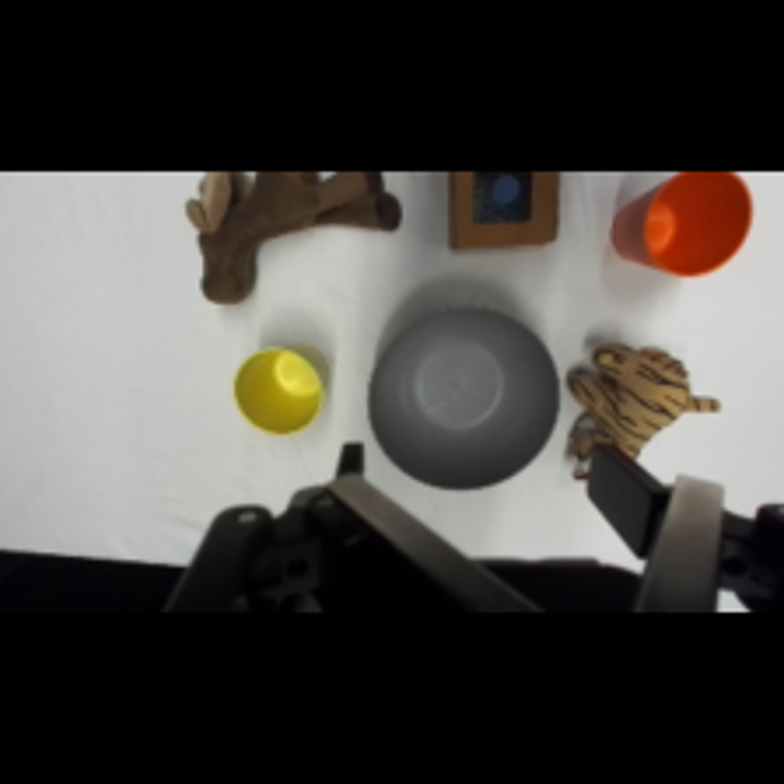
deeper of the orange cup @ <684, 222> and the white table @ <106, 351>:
the white table
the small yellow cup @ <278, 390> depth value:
444 mm
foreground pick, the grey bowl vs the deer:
the deer
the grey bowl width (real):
175 mm
